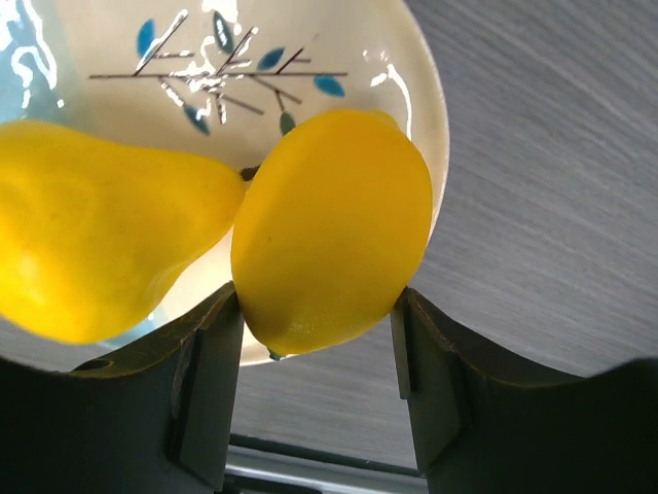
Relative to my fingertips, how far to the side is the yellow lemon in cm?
right: 0.4 cm
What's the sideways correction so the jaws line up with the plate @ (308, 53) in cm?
left: 0.5 cm
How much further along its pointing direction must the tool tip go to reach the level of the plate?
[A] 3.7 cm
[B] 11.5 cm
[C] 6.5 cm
[C]
